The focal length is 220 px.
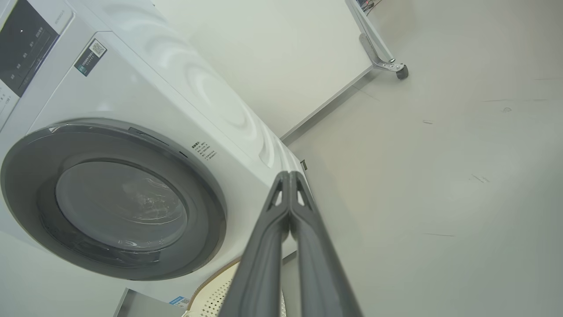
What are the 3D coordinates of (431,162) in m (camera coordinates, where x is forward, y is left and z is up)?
(0.625, -0.440, 0.034)

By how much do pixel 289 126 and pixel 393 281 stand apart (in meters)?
0.890

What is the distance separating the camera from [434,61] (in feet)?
2.996

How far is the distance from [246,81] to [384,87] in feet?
2.191

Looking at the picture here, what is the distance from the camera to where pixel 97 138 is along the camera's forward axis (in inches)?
15.56

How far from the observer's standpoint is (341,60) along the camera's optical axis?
41.24 inches

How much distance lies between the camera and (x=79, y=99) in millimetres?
378

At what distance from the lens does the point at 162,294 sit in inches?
29.41

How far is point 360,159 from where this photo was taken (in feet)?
2.733

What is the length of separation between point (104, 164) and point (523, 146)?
0.987m

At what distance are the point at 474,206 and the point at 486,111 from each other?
0.331 meters

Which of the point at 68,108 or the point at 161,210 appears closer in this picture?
the point at 68,108

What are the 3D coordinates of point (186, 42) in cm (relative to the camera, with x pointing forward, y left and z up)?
(71.0, 31.9, 44.0)

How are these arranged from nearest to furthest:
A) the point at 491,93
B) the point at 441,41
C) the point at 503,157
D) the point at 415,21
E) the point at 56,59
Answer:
the point at 56,59, the point at 503,157, the point at 491,93, the point at 441,41, the point at 415,21

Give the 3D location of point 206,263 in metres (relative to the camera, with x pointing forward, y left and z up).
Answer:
(0.625, 0.220, -0.259)

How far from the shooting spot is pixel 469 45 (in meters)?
0.834

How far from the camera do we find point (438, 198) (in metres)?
0.547

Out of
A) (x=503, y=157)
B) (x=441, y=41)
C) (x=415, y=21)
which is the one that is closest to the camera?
(x=503, y=157)

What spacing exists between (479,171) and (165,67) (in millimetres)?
781

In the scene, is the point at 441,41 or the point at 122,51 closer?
the point at 122,51

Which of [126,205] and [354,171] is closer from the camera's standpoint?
[126,205]

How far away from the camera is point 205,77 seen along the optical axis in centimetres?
65.4

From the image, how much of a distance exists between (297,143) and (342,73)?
1.416ft
